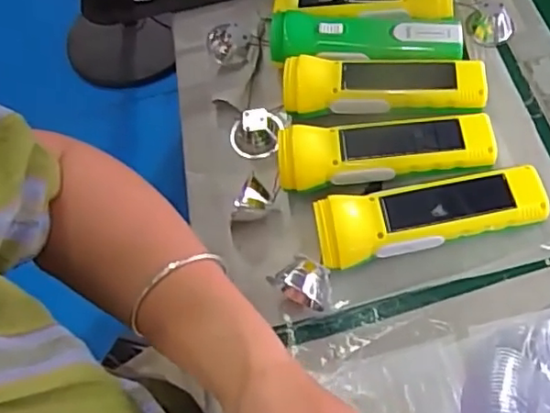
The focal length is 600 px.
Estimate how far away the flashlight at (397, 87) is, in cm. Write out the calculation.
Opposite edges: (282, 87), (488, 87)
Real size ≈ 17.1 cm
Apparent size = 488 − 282 = 206 px
Distance from the camera = focal length × real size ÷ apparent size = 600 × 17.1 ÷ 206 = 49.8 cm
